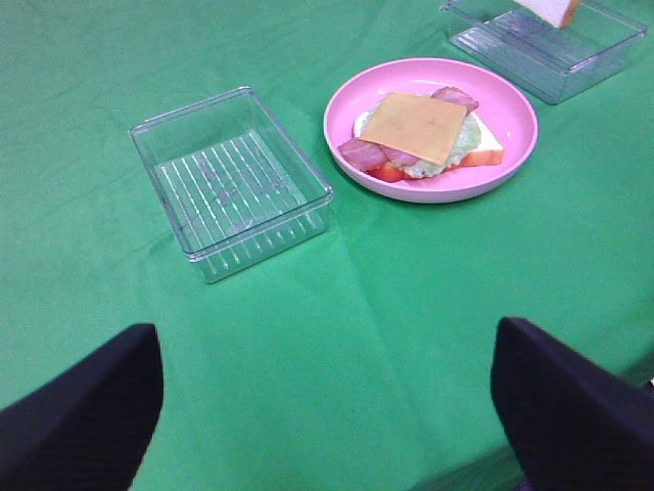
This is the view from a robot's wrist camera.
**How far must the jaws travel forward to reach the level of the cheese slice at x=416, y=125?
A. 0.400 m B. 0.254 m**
A

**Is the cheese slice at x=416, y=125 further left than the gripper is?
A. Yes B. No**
B

